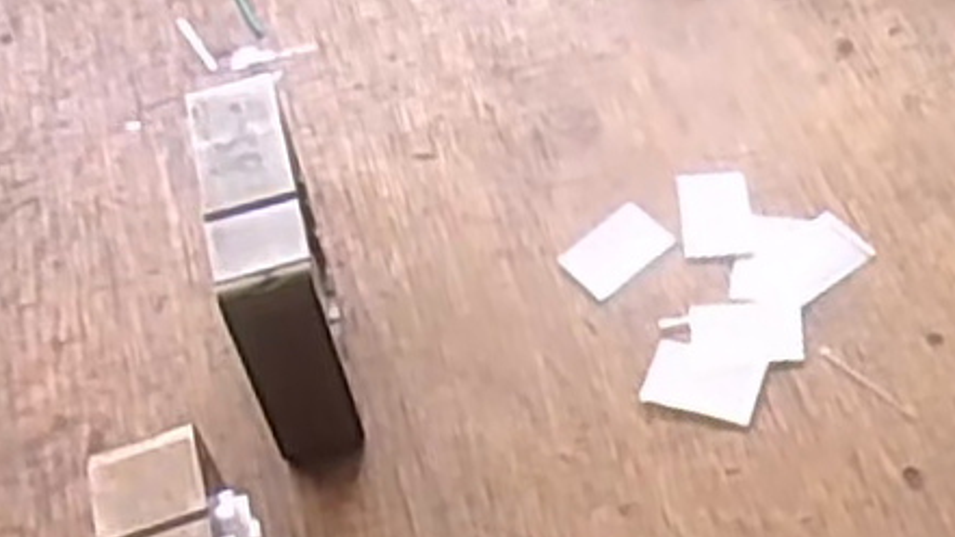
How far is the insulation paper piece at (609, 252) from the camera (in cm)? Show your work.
Endpoints: (576, 283), (655, 220)
Real size ≈ 2.9 cm
Apparent size = √((655 - 576)² + (283 - 220)²) = 101 px
Focal length ≈ 1470 px
Distance from the camera = focal length · real size / apparent size = 1470 · 2.9 / 101 = 42.2 cm
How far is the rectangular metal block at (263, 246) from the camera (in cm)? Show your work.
Endpoints: (219, 85), (315, 467)
Real size ≈ 10.2 cm
Apparent size = √((315 - 219)² + (467 - 85)²) = 394 px
Distance from the camera = focal length · real size / apparent size = 1470 · 10.2 / 394 = 38.1 cm
